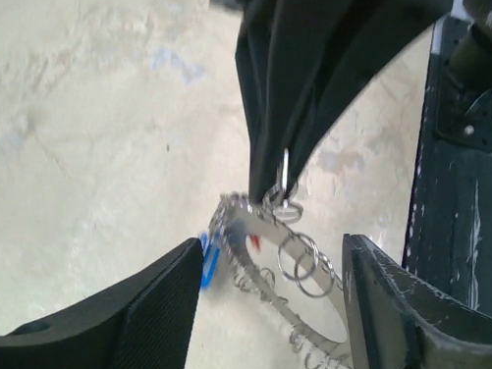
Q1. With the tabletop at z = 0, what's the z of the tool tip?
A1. 0.201 m

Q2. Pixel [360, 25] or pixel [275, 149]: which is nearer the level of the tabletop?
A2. Pixel [275, 149]

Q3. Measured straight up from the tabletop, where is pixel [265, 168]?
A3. 0.183 m

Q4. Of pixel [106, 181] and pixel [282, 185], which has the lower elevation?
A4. Pixel [106, 181]

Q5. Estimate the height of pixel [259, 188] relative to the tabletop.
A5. 0.172 m

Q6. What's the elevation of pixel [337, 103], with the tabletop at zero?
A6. 0.215 m

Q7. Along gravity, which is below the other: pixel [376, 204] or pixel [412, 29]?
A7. Pixel [376, 204]

